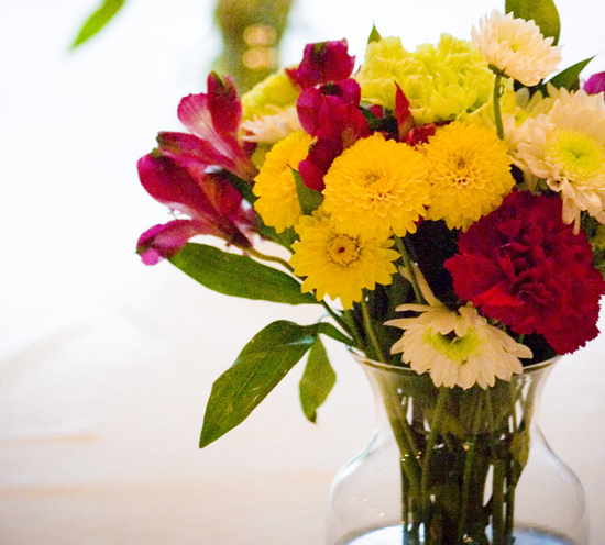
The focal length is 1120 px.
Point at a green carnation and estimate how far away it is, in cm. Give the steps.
Location: (428, 78)
Edge pixels: (361, 69), (493, 87)
Size in pixels = sqrt((493 - 361)^2 + (87 - 69)^2) = 133 px
Actual size: about 6.0 cm
Depth = focal length * actual size / size in pixels = 1120 * 6.0 / 133 = 50.5 cm
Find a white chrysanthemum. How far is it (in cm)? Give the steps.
Location: (455, 344)
Edge pixels: (389, 320), (521, 369)
Size in pixels = sqrt((521 - 389)^2 + (369 - 320)^2) = 141 px
Actual size: about 6.2 cm
Depth = focal length * actual size / size in pixels = 1120 * 6.2 / 141 = 49.2 cm
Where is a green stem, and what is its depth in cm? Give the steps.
Location: (429, 452)
Edge pixels: (428, 533), (441, 387)
Size in pixels = sqrt((441 - 428)^2 + (533 - 387)^2) = 147 px
Actual size: about 7.0 cm
Depth = focal length * actual size / size in pixels = 1120 * 7.0 / 147 = 53.3 cm
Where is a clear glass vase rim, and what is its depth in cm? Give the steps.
Location: (411, 371)
Edge pixels: (352, 354), (554, 363)
Size in pixels = sqrt((554 - 352)^2 + (363 - 354)^2) = 202 px
Actual size: about 9.9 cm
Depth = focal length * actual size / size in pixels = 1120 * 9.9 / 202 = 54.9 cm
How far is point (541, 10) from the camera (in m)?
0.555
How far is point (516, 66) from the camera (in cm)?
47.9
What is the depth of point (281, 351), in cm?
54.7
